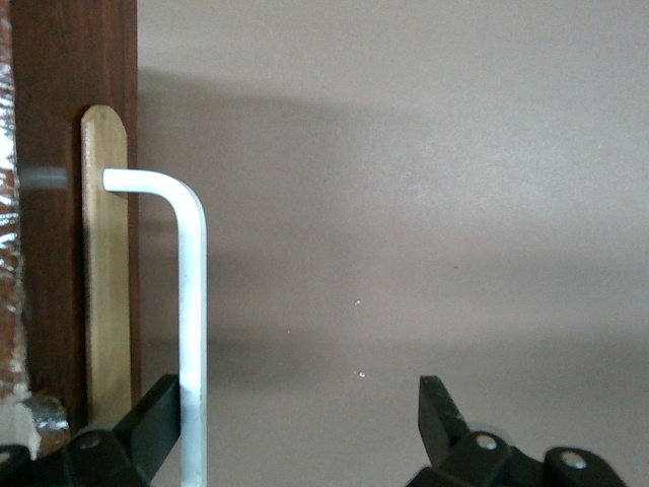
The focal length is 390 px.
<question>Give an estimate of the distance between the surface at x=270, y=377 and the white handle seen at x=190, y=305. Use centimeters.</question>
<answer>17.4 centimeters.</answer>
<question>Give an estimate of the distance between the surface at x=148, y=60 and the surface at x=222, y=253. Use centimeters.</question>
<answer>14.2 centimeters.</answer>
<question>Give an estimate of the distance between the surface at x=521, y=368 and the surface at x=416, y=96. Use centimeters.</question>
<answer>21.7 centimeters.</answer>
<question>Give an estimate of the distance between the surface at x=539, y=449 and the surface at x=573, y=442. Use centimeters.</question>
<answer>2.7 centimeters.</answer>
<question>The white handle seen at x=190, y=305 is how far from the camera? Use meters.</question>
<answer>0.132 meters.</answer>
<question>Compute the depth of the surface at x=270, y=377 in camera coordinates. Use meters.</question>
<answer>0.288 meters.</answer>
